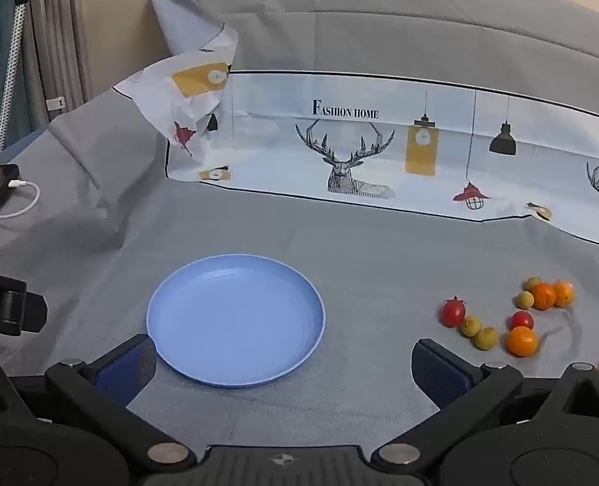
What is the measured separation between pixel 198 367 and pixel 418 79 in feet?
1.993

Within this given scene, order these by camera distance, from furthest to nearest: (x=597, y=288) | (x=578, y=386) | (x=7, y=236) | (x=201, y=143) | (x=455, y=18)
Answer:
(x=201, y=143)
(x=455, y=18)
(x=597, y=288)
(x=7, y=236)
(x=578, y=386)

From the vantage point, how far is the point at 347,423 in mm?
335

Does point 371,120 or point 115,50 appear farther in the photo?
point 115,50

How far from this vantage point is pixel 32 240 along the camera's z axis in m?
0.354

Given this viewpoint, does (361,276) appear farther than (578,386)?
Yes

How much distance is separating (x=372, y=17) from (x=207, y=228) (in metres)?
0.482

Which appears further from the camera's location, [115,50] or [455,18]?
[115,50]

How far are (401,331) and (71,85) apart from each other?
3.413 ft

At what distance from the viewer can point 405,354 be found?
403 millimetres

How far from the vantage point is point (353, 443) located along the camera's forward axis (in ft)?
1.041

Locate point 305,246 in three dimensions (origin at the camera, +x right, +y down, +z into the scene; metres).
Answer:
(0.008, 0.005, 0.554)

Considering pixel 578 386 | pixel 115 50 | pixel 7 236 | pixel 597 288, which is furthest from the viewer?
pixel 115 50

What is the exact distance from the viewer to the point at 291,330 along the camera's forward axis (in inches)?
16.48

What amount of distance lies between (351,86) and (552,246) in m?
0.456

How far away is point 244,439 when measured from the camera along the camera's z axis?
0.316m

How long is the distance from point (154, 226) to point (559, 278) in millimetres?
624

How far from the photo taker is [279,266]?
1.572 ft

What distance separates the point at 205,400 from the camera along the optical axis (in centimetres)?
34.5

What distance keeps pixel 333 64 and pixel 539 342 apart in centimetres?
57.7

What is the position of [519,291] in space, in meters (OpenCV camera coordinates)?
(0.309, 0.067, 0.486)

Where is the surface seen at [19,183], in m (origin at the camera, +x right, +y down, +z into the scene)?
(-0.302, -0.066, 0.344)

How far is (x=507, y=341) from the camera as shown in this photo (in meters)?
0.407
